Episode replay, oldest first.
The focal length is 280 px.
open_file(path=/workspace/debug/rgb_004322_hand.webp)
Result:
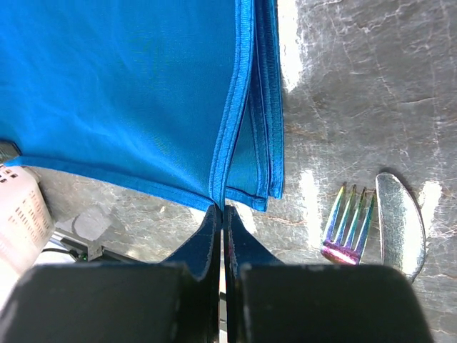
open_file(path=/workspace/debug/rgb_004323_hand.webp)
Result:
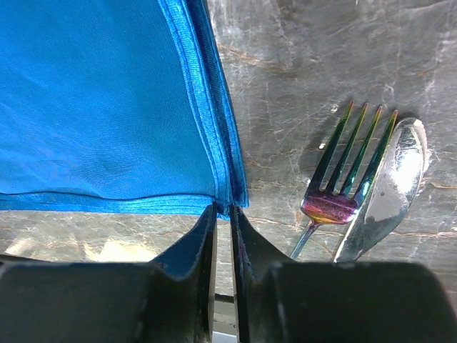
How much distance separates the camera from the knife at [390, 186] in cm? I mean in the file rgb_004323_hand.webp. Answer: 12.8 centimeters.
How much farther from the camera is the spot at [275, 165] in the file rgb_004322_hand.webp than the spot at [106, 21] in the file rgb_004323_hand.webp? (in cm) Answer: 6.8 centimeters.
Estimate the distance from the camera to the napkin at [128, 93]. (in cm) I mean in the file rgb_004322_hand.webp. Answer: 17.6 centimeters.
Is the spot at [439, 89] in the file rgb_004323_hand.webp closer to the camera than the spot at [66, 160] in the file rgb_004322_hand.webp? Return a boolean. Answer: True
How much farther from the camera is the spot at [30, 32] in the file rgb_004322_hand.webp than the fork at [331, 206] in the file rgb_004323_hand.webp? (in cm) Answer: 6.6 centimeters.
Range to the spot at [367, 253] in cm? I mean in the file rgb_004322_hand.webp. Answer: 18.4 centimeters.
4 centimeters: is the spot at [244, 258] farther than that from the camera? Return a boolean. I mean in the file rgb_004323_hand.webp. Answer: True
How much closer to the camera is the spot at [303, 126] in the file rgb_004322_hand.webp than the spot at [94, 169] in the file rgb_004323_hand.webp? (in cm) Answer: 2.3 centimeters.
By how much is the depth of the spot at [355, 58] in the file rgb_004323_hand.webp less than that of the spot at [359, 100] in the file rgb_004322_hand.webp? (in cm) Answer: 3.0 centimeters.
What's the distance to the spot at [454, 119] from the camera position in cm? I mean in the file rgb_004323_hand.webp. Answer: 10.0 centimeters.
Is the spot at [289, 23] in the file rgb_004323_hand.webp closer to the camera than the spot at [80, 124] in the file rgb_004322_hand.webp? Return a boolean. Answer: True
